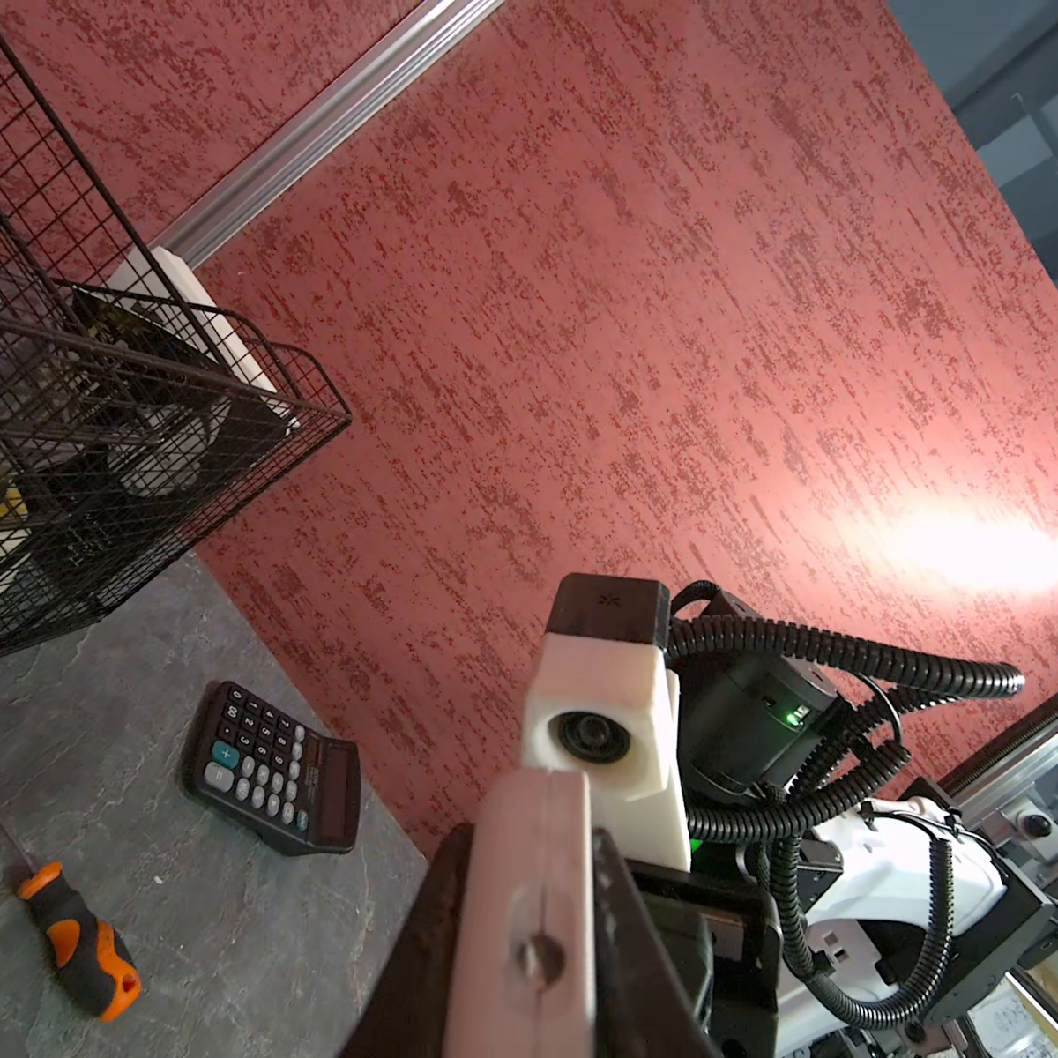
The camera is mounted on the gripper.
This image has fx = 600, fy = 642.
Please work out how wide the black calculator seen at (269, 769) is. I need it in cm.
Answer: I'd put it at 15 cm.
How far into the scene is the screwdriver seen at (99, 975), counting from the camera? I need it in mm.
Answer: The camera is 297 mm from the screwdriver seen at (99, 975).
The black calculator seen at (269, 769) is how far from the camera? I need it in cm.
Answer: I'd say 50 cm.
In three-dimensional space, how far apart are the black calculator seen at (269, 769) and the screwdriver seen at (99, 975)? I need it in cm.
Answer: I'd say 20 cm.
